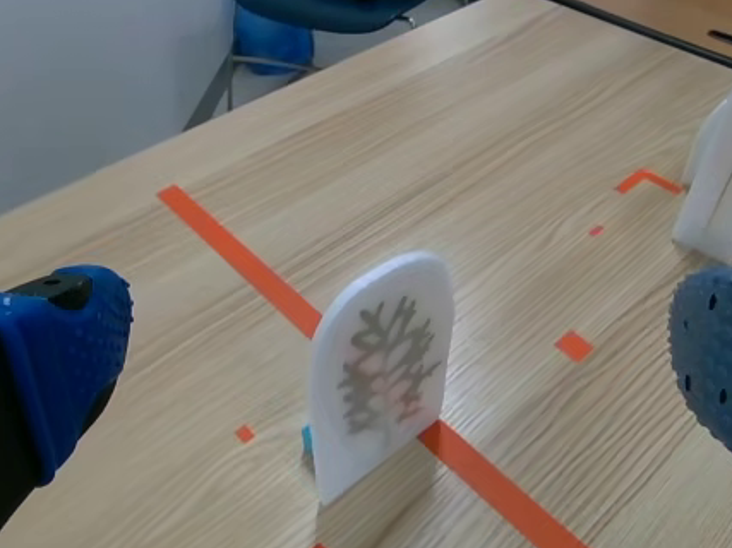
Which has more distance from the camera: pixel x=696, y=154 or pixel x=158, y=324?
pixel x=696, y=154
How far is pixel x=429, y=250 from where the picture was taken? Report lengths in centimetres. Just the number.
50.8
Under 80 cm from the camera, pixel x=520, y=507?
Yes.
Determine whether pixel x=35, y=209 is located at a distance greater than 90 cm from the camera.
No.
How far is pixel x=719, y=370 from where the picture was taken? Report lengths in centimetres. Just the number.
10.1
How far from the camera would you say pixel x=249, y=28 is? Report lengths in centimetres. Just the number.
200.5
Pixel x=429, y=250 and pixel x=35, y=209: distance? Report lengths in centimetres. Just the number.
32.0
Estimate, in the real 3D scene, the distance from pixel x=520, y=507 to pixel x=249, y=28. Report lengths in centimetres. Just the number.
190.3
